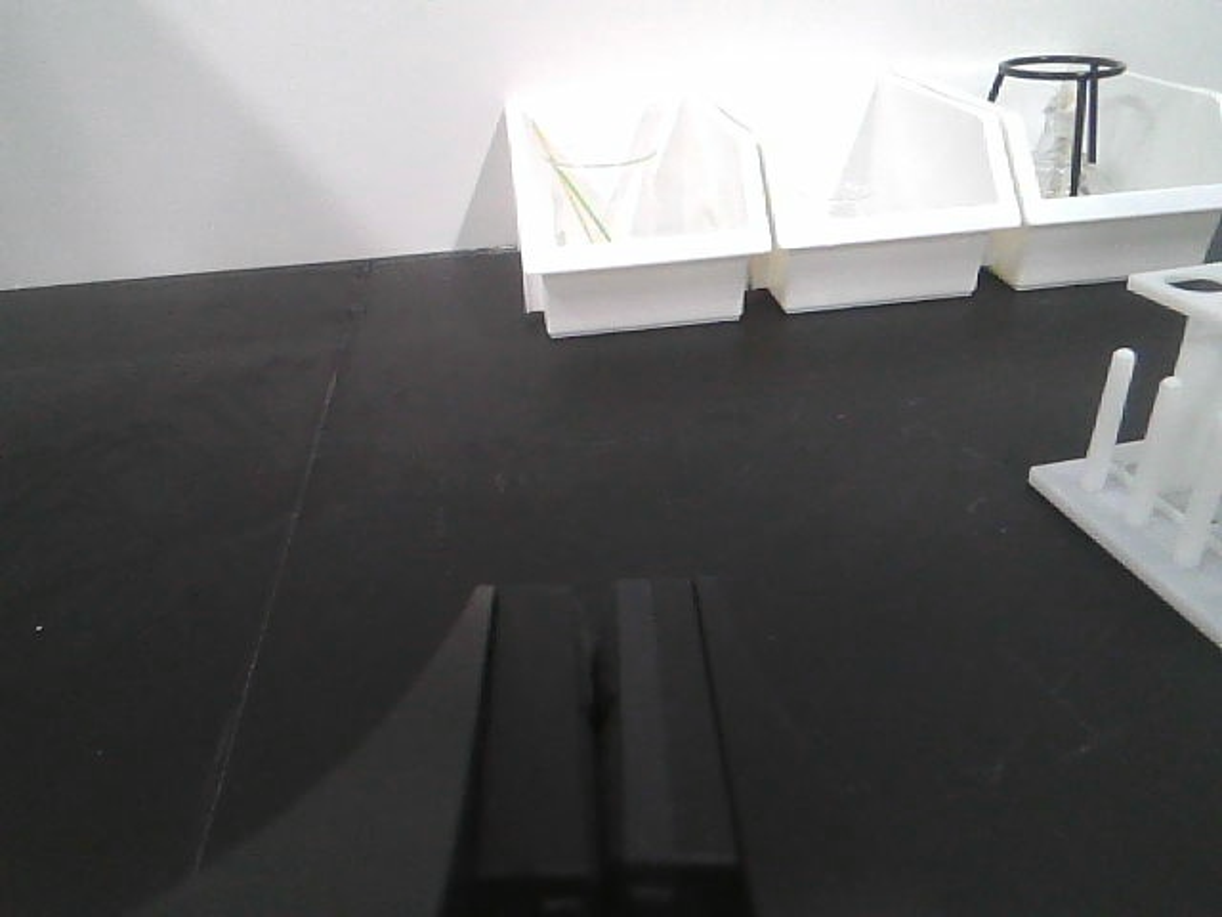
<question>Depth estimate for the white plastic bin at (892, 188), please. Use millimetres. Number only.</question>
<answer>743</answer>
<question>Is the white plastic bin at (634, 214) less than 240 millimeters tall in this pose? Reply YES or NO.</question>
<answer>YES</answer>
